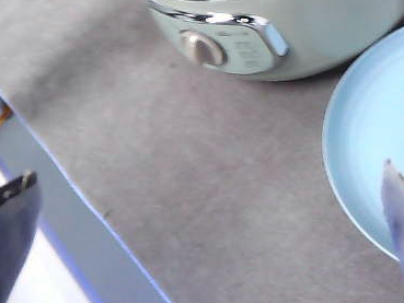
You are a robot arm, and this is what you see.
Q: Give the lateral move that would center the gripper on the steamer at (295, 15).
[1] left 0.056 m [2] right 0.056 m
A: [2]
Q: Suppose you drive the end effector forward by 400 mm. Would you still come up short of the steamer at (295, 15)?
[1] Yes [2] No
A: [2]
